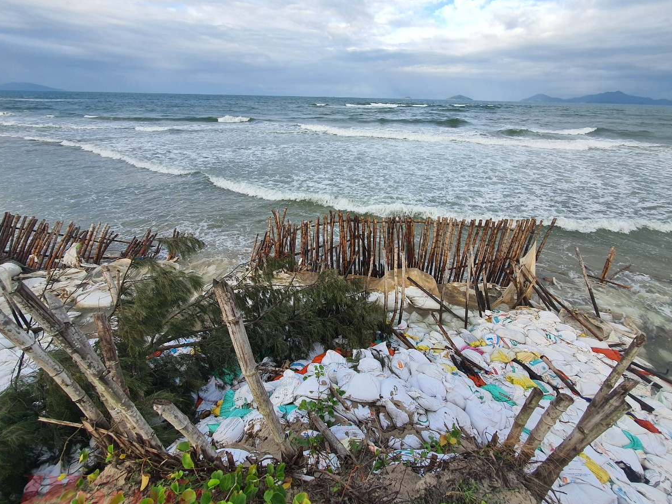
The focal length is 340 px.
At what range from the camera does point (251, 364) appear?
192 cm

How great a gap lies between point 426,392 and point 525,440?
96 cm

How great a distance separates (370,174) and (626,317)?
9.90 metres

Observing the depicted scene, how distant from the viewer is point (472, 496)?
199cm

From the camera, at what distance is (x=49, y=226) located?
900 centimetres

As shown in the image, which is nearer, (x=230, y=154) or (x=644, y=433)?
(x=644, y=433)

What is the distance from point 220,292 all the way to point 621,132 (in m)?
34.9

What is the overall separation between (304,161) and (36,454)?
571 inches

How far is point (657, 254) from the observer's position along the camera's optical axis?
783 centimetres

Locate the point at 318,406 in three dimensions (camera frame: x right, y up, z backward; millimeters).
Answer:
(-143, -1322, -2913)

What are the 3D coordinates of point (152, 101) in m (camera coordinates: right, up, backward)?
(-32.00, 26.40, -61.34)

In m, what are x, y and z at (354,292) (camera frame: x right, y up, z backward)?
(0.25, -0.53, -4.45)

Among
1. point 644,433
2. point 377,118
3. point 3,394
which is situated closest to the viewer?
point 3,394

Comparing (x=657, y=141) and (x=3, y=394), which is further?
(x=657, y=141)

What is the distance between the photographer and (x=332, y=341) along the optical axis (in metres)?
4.21

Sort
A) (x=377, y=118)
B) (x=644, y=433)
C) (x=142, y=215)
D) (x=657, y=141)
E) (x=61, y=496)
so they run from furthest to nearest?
(x=377, y=118) > (x=657, y=141) > (x=142, y=215) > (x=644, y=433) > (x=61, y=496)

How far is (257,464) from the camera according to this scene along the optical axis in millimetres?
2202

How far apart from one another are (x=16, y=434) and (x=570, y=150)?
24.1 meters

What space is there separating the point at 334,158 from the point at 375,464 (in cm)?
1543

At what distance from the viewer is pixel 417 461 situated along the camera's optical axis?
2.36m

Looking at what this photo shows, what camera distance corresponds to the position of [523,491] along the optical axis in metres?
2.12

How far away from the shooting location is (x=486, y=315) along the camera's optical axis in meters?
5.17
